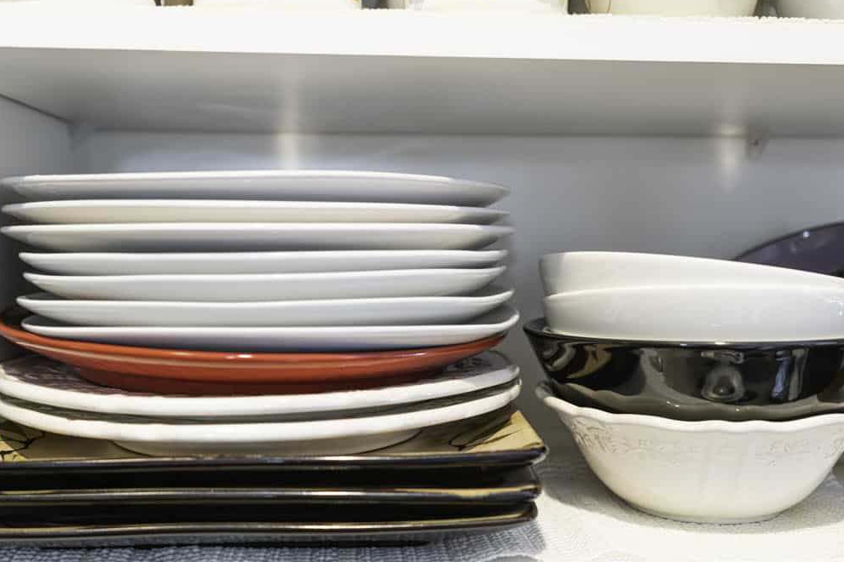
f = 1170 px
(1) How far does the white bowl seen at (711, 461) lie from the point of view of this shot? Use cm. Reply in plain English.
Solution: Estimated at 58.5 centimetres.
(2) How far does the terracotta plate seen at (237, 365) lie from the point of view of this shot? Use cm. Reply in plain English.
Solution: Estimated at 55.3 centimetres.
(3) How far does the black bowl seen at (721, 375) lie from the point of view of this shot? Use cm. Reply in plain English.
Solution: Estimated at 56.4 centimetres.
(4) How far does the white dinner plate seen at (124, 401) lie from the point of view of this shot? Use cm. Reply in plain English.
Solution: Estimated at 54.8 centimetres.
(5) How far does the spot at pixel (704, 364) lie from the point of view of this shot? Use cm. Reply in plain English.
Solution: Estimated at 56.4 centimetres.
(6) How far does the spot at pixel (347, 185) lie from the point of view of this shot? Use cm. Reply in plain English.
Solution: Estimated at 57.0 centimetres.
(7) If I'm looking through this camera, how far away is the spot at pixel (658, 167)? Use cm. Reply in plain English.
Solution: It's roughly 79.6 centimetres from the lens.
